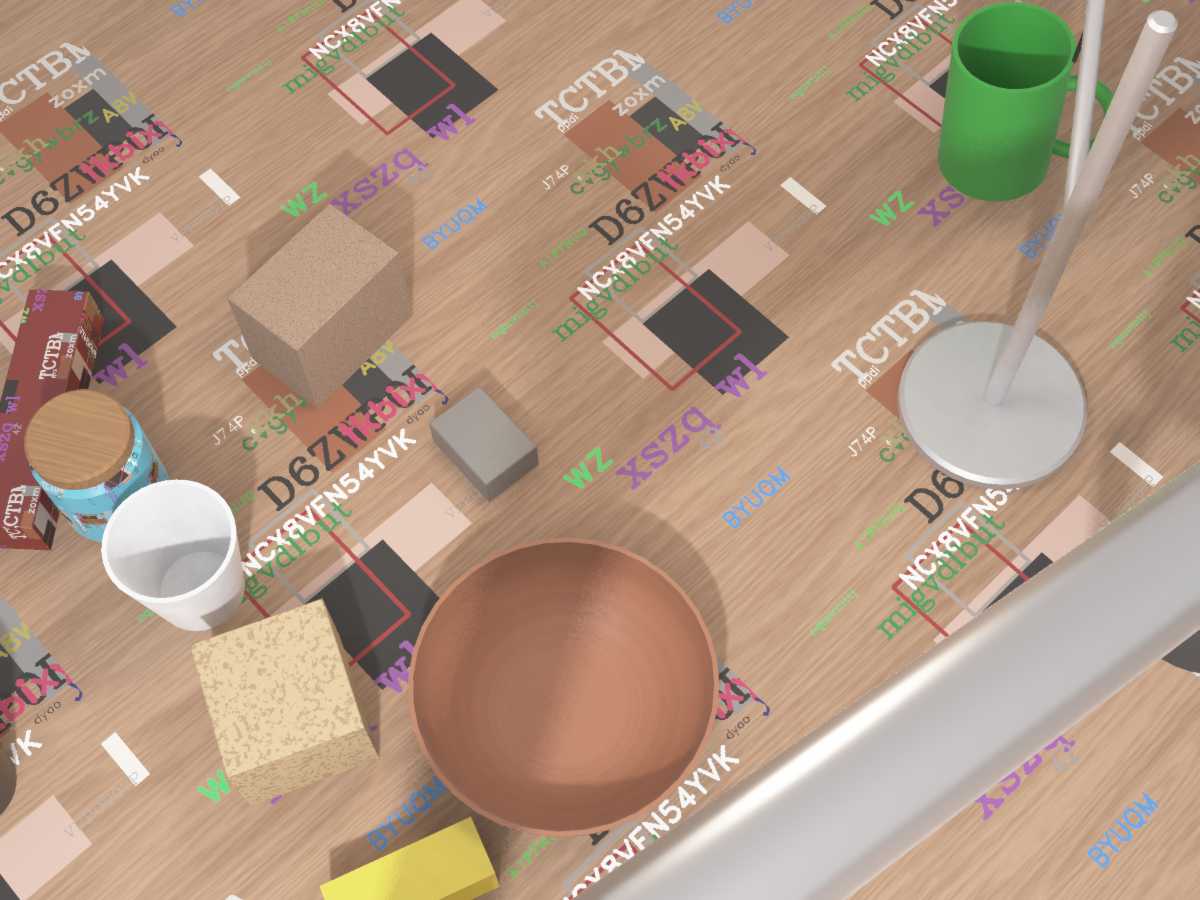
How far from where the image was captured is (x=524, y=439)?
1.058 m

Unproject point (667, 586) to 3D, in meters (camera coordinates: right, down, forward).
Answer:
(0.043, 0.086, 0.986)

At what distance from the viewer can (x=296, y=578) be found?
1046mm

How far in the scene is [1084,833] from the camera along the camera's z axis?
96.4 centimetres

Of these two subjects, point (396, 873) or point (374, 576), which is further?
point (374, 576)

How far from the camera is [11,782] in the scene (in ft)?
3.190

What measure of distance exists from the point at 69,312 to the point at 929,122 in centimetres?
65.7

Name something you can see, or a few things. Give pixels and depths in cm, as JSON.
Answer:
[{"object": "box", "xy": [31, 381], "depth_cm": 107.2}]

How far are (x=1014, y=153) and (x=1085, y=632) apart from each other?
57.1 cm

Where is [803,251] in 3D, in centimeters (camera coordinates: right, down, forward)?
(15.1, -14.7, 115.9)

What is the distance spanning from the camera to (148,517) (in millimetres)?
1002

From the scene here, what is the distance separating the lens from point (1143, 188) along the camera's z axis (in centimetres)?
118.1

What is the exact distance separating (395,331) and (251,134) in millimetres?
217

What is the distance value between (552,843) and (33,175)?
0.650 metres

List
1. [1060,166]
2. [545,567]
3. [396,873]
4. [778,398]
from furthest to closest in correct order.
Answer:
[1060,166], [778,398], [545,567], [396,873]

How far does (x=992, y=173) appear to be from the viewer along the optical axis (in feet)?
3.441

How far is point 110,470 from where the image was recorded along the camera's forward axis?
38.66 inches

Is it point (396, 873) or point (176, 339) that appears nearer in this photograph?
point (396, 873)
